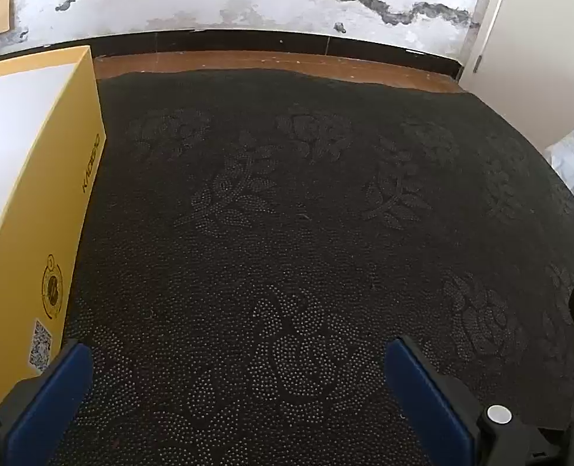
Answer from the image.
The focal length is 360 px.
Measured point to point, the yellow box located at 31,233 and the dark mat located at 293,268 are 184 millimetres apart.
Measured point to point, the surface at 410,308 and the surface at 362,265 are 52 millimetres apart.
Measured point to point, the surface at 518,319 and the surface at 226,413 are 269 millimetres apart.
Measured point to point, the surface at 134,187 and the surface at 291,95 are 240 millimetres apart.
Looking through the camera, the dark mat located at 293,268 is about 273 millimetres away.
